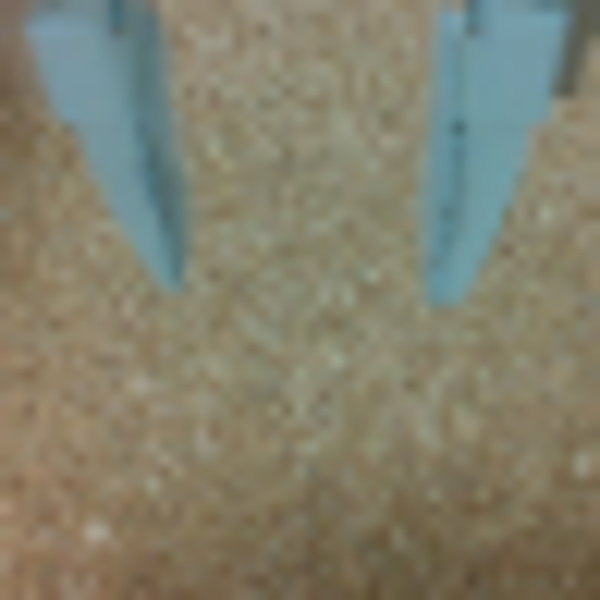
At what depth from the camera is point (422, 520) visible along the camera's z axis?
0.262 m

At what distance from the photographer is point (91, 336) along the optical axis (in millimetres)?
292

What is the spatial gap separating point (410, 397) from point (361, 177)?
0.060m

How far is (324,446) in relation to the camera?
0.894ft

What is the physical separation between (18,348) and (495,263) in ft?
0.359

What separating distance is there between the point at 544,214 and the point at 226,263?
0.075m

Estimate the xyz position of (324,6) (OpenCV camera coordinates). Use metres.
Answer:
(0.006, -0.078, 0.339)

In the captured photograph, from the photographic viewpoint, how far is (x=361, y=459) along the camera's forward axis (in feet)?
0.886

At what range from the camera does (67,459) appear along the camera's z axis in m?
0.277

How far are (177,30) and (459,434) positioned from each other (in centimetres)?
13.8

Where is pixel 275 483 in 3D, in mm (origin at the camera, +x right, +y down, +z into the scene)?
(-5, 38, 269)

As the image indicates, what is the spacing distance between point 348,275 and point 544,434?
58 millimetres

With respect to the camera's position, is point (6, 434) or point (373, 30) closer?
point (6, 434)

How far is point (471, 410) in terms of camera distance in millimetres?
274

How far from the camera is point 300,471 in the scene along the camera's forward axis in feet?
0.886

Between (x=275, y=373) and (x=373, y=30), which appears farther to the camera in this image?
(x=373, y=30)

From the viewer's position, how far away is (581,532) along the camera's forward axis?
0.258m

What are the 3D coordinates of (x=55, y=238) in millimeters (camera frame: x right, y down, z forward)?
(-58, -15, 307)

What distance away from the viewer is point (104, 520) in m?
0.268
